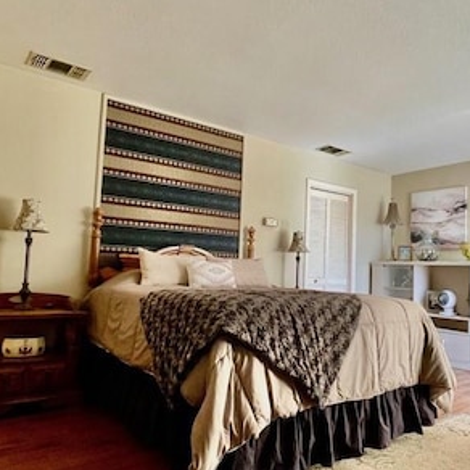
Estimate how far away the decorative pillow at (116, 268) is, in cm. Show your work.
Opposite edges: (98, 272), (139, 258)
Real size ~ 37.9 cm
Size in pixels = sqrt((139 - 98)**2 + (272 - 258)**2) = 43 px
Focal length ~ 410 px
Depth = focal length * real size / size in pixels = 410 * 37.9 / 43 = 361.4 cm
